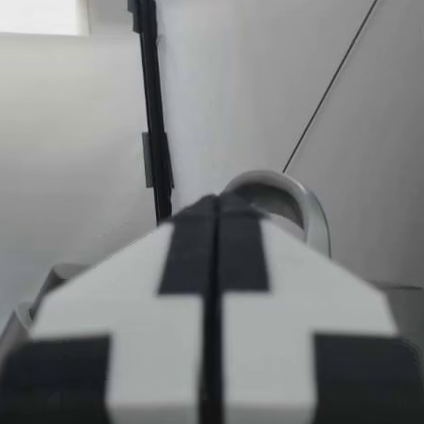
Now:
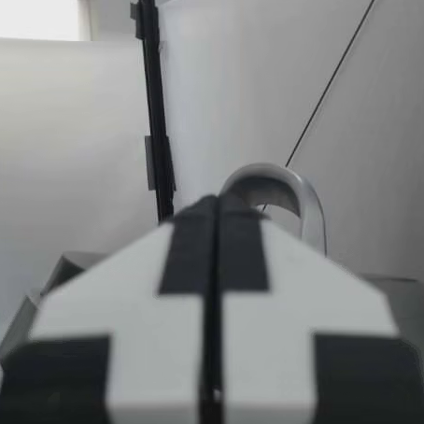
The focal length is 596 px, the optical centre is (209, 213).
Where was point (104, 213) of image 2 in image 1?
[100, 210]
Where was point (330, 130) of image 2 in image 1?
[332, 129]
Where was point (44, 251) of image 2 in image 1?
[40, 249]
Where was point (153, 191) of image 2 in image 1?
[151, 189]
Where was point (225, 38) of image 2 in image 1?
[224, 33]
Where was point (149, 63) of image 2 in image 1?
[147, 58]
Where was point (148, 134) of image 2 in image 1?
[145, 130]
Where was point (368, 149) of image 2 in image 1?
[371, 150]
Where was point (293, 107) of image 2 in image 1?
[294, 106]
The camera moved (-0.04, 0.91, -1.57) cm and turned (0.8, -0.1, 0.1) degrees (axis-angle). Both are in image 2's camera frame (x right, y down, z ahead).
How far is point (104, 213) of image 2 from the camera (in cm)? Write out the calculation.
Same point in image 1: (100, 210)
Lens distortion: small
With the camera's turn undone = (100, 210) rotated by (-0.8, 0.1, -0.1) degrees = (101, 219)
Disparity in y = 219 - 213 = 6 px, too small to triangulate
Estimated depth: about 96.2 cm
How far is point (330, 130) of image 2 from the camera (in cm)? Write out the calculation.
Same point in image 1: (332, 129)
Lens distortion: small
With the camera's turn undone = (332, 129) rotated by (-0.8, 0.1, -0.1) degrees = (333, 137)
Disparity in y = 137 - 130 = 7 px, too small to triangulate
Estimated depth: about 55.1 cm
